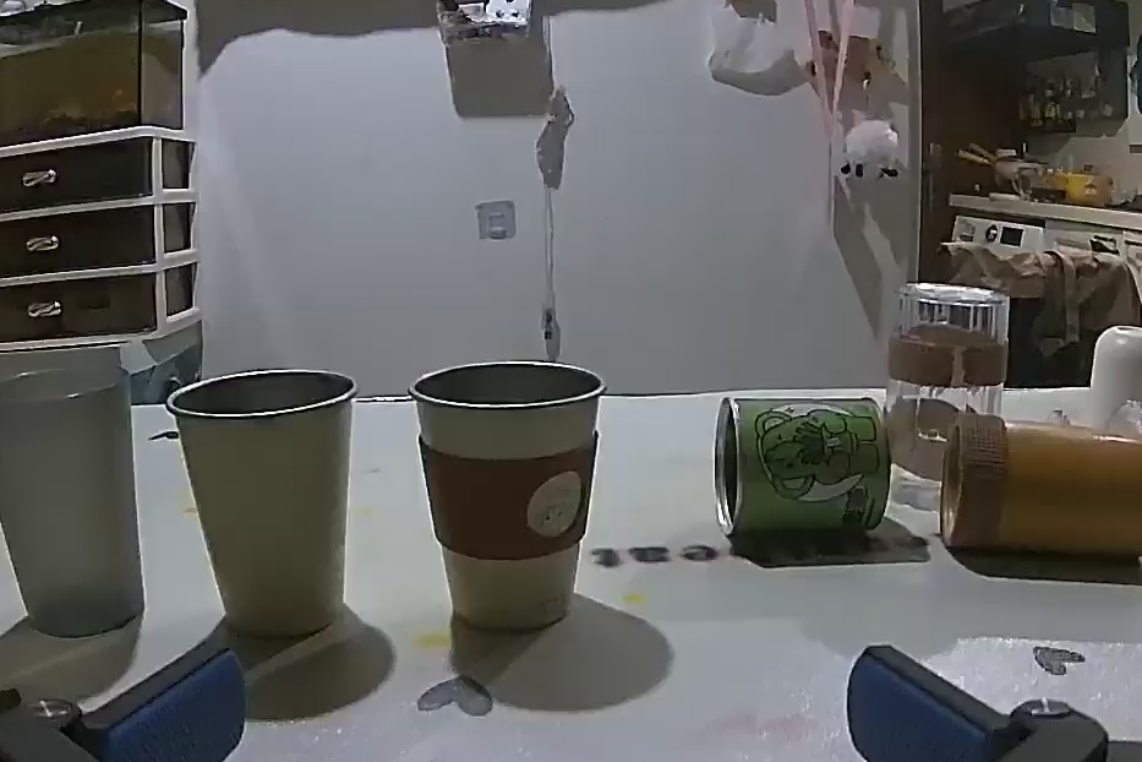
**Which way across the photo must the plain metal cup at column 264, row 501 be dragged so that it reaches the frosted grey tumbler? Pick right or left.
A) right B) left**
B

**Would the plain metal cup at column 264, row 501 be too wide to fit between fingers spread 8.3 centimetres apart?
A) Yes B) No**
B

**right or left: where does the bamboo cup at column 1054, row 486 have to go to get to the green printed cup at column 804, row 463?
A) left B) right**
A

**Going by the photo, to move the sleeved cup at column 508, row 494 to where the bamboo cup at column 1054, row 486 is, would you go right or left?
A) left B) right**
B

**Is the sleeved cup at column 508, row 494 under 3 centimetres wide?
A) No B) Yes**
A

